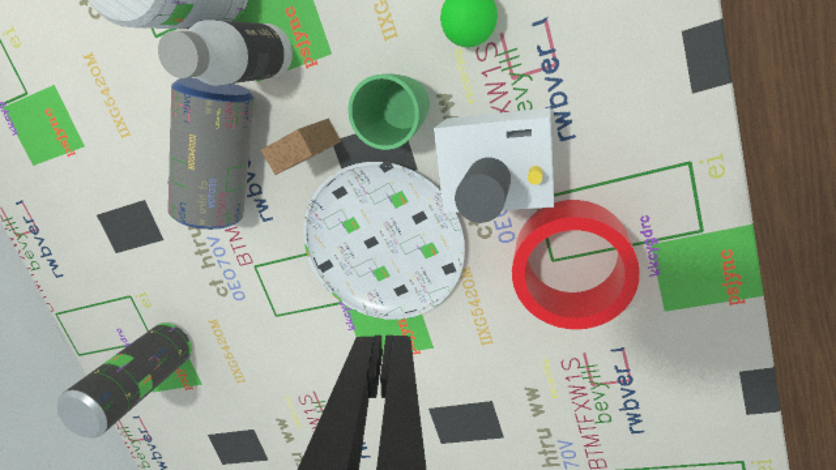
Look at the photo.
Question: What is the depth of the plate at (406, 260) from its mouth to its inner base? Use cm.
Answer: 0.9 cm

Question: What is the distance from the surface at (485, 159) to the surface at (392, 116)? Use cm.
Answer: 10.6 cm

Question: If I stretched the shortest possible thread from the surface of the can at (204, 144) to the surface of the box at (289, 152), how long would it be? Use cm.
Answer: 3.0 cm

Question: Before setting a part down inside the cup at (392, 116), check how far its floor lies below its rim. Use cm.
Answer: 5.5 cm

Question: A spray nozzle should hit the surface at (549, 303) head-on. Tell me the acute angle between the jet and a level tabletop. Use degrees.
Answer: 1°

